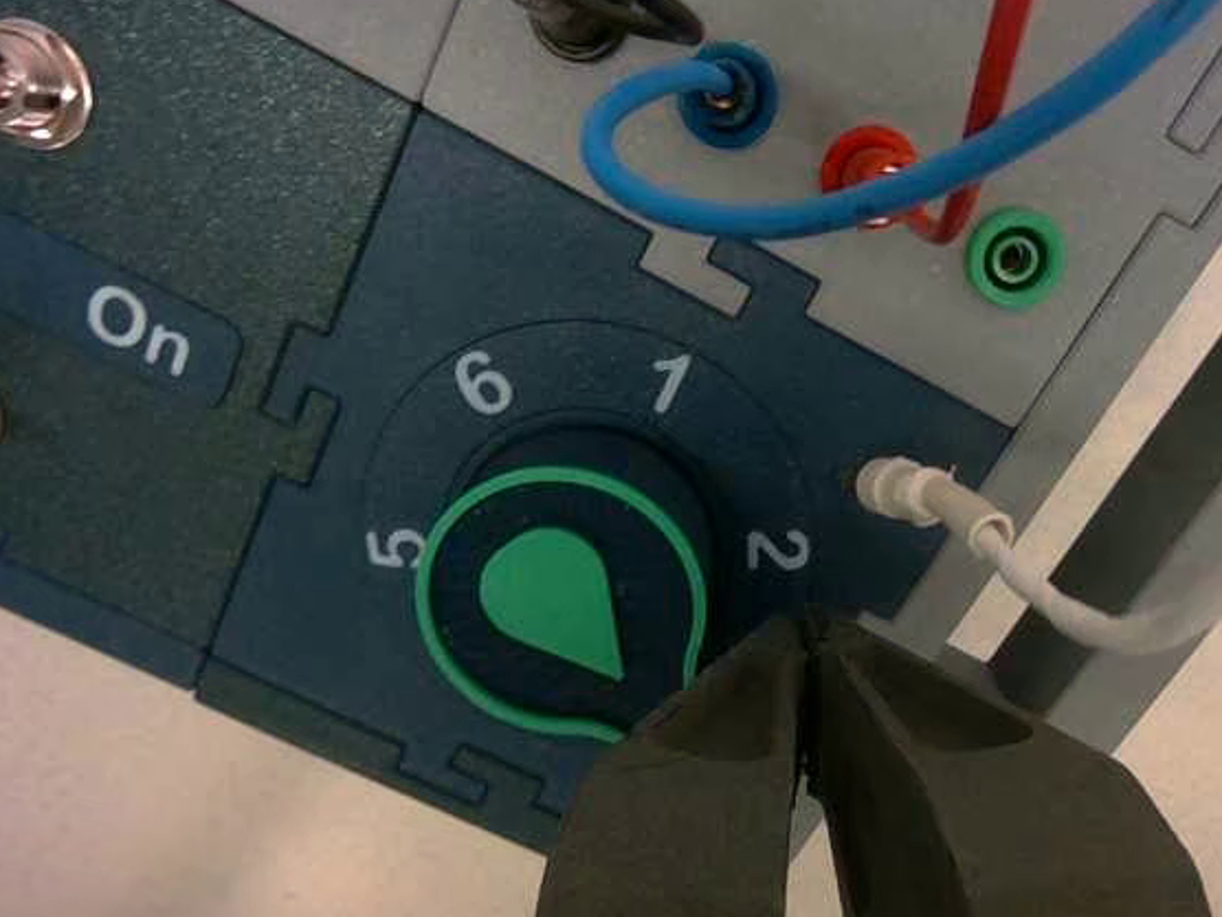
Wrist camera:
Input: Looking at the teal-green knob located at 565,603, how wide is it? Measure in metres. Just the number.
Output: 0.041
